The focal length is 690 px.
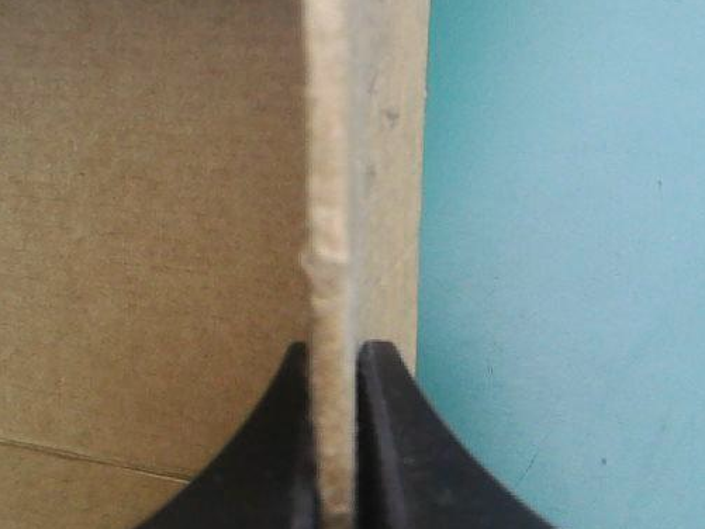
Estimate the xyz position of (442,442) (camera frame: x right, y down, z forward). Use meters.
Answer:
(0.011, 0.022, 0.089)

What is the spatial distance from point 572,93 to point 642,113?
0.147 ft

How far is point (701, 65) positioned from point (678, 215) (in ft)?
0.345

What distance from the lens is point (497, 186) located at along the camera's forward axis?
0.450m

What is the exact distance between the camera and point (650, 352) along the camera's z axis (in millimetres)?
405

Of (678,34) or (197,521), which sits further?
(678,34)

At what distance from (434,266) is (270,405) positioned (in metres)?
0.353

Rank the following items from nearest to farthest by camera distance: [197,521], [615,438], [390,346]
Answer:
[197,521] → [390,346] → [615,438]

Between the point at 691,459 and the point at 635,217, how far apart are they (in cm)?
13.8

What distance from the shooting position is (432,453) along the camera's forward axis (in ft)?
0.282

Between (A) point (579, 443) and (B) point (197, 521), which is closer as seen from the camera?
(B) point (197, 521)

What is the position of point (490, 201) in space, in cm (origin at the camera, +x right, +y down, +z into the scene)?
(8.9, -4.0, 44.8)

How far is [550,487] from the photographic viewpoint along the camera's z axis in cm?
39.5

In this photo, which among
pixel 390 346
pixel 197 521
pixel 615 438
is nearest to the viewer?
pixel 197 521

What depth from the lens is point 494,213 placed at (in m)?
0.445

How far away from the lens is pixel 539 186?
44.4cm

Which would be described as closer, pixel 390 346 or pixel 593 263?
pixel 390 346

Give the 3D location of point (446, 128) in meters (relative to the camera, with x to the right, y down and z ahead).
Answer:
(0.064, -0.092, 0.468)

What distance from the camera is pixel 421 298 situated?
0.438m

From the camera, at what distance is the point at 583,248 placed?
42.8 centimetres

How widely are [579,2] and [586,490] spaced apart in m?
0.315

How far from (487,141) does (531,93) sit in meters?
0.045

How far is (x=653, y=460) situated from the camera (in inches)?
15.35
